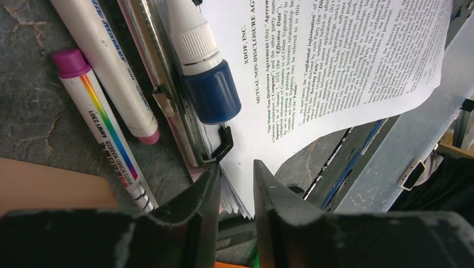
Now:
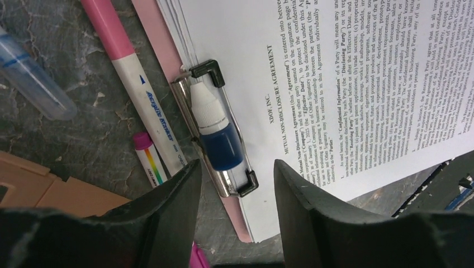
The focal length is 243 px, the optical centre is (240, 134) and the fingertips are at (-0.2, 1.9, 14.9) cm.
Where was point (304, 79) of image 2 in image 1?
[282, 9]
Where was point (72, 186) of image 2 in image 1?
out of view
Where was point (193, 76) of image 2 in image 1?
out of view
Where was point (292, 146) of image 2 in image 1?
[263, 93]
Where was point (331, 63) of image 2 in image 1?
out of view
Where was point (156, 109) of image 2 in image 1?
[94, 2]
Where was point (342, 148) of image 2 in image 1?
[304, 94]
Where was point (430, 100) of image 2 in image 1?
[391, 54]
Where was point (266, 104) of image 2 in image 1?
[241, 38]
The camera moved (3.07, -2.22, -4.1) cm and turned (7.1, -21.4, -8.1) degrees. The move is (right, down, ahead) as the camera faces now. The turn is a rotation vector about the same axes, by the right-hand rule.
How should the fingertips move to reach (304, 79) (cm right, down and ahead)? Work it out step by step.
In image 1: (282, 9)
Lens distortion: small
Without the rotation = (282, 9) rotated by (-7.1, 21.4, 8.1) degrees = (399, 43)
Shift in x = 399 - 304 = 95 px
Pixels from centre = 399 - 240 = 159 px
Depth = (focal length × move right - pixels from centre × move ahead) / shift = (243 × 3.07 - 159 × (-4.1)) / 95 = (746.01 - (-651.9)) / 95 = 1397.91 / 95 = 14.7 cm
Right of the camera = (x - centre x) × depth / focal length = (304 - 240) × 14.7 / 243 = 3.9 cm
Down from the camera = (y - centre y) × depth / focal length = (79 - 134) × 14.7 / 243 = -3.3 cm
Offset = (right, down, depth) - fingertips = (3.9, -3.3, 14.7) - (-0.2, 1.9, 14.9) = (4.1, -5.2, -0.2) cm
Would closing now pinch that exact spot? no
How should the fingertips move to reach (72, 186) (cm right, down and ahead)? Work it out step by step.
In image 1: out of view, so can't triangulate
Depth by eye ≈ 14.2 cm
Right of the camera ≈ -10.0 cm
Down from the camera ≈ 3.1 cm
Offset = (right, down, depth) - fingertips = (-10.0, 3.1, 14.2) - (-0.2, 1.9, 14.9) = (-9.8, 1.2, -0.7) cm
Would closing now pinch that exact spot? no
